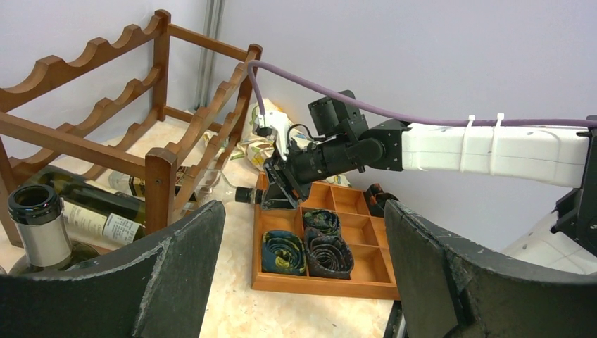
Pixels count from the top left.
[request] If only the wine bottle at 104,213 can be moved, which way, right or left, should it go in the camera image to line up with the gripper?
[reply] Right.
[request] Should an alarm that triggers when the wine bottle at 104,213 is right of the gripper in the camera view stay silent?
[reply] Yes.
